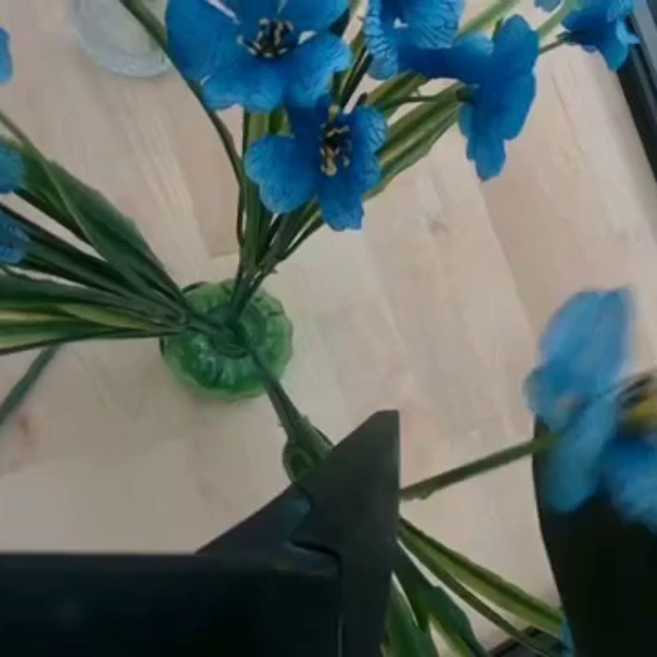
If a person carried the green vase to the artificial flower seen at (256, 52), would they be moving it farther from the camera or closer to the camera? closer
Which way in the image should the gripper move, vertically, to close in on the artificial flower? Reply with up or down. up
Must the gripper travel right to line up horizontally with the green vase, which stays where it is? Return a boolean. false
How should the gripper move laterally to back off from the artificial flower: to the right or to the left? right
